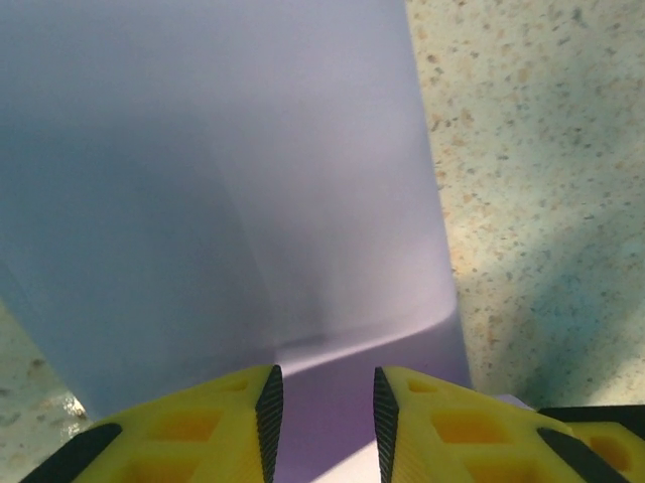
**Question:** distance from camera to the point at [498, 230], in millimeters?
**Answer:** around 126 mm

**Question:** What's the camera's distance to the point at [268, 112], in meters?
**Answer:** around 0.088 m

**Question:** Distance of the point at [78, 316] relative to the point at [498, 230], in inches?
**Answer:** around 4.6 in

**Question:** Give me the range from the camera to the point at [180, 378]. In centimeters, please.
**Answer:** around 9.3 cm

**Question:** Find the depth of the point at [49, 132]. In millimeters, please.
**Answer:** around 72 mm

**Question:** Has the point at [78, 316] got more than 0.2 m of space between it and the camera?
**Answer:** no

